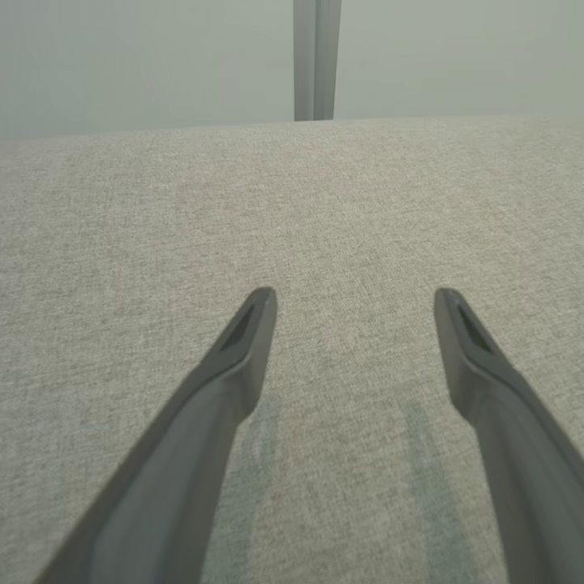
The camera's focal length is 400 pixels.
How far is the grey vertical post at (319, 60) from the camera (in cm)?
62.3
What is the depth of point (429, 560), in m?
0.102
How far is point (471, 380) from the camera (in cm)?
7.8
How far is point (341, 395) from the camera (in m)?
0.132
